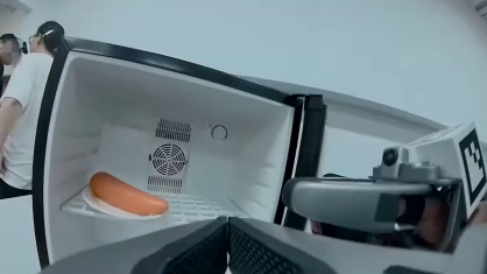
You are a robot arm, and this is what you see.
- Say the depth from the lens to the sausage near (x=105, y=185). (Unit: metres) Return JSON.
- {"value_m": 0.278}
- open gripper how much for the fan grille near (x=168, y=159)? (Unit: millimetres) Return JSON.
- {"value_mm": 85}
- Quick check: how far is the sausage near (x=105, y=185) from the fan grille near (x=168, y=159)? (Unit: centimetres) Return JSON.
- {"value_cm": 17.9}
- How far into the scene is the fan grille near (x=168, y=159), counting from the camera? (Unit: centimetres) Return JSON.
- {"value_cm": 43.9}
